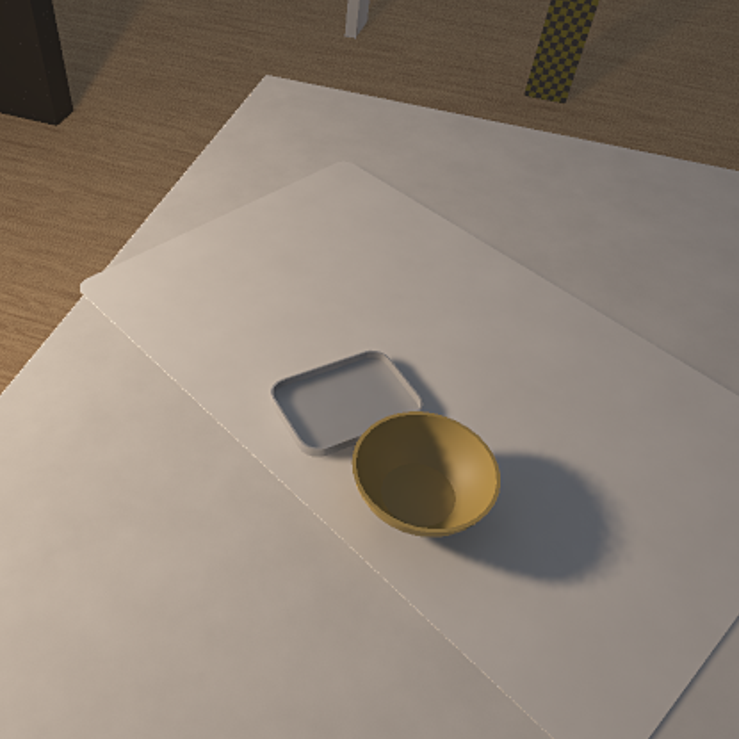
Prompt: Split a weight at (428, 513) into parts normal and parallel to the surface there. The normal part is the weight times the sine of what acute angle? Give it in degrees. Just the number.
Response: 89

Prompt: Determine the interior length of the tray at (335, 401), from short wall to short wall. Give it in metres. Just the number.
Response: 0.11

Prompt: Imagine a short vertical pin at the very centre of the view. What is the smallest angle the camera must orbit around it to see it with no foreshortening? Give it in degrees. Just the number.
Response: 46

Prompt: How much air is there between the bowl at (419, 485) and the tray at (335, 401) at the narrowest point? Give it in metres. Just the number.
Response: 0.02

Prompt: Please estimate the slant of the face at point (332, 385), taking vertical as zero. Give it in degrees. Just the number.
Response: 90

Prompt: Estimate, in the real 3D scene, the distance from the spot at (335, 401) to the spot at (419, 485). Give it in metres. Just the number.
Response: 0.11

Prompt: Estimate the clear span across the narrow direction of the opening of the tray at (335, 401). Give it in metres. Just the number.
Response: 0.08

